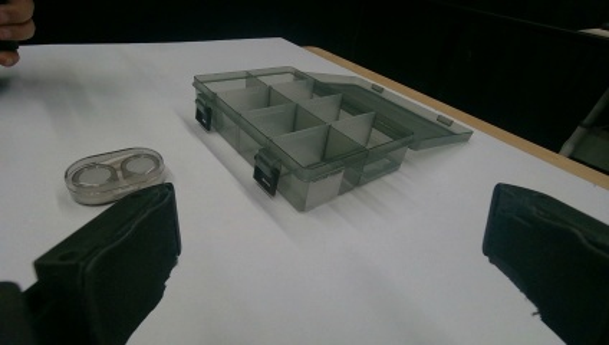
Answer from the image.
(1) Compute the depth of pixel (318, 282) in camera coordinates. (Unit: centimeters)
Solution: 19.2 centimeters
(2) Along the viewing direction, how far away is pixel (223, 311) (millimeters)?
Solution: 168 millimeters
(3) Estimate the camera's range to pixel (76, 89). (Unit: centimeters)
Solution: 36.1 centimeters
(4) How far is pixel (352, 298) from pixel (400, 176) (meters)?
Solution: 0.152 meters
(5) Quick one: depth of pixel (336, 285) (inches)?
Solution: 7.5 inches
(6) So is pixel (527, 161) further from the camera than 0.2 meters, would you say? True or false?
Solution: true
